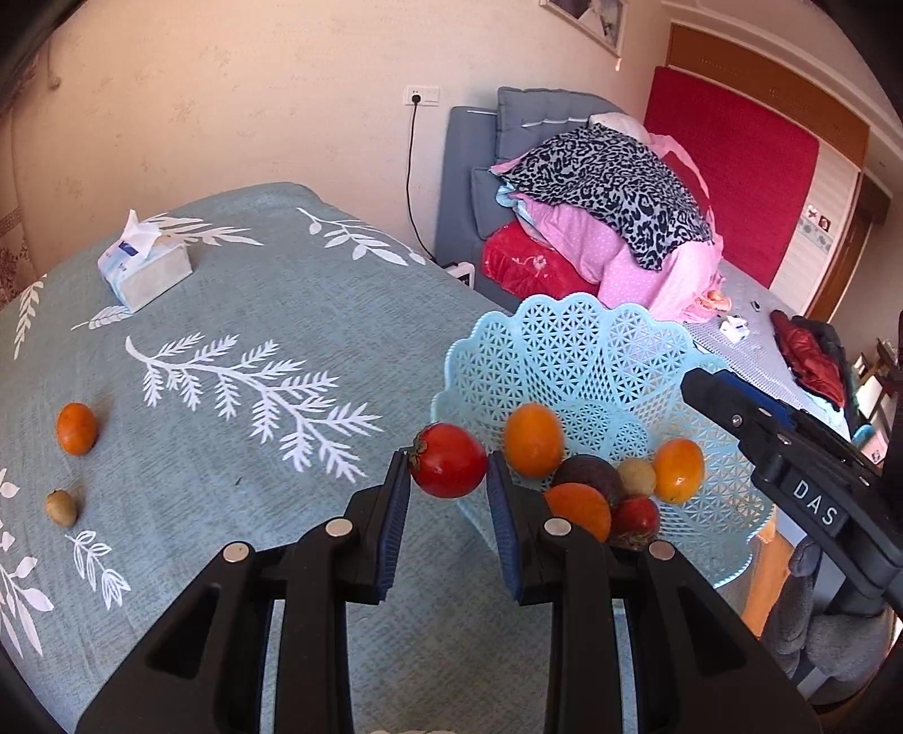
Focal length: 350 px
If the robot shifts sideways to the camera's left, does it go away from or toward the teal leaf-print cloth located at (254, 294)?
toward

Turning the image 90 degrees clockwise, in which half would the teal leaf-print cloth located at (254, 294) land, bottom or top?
top

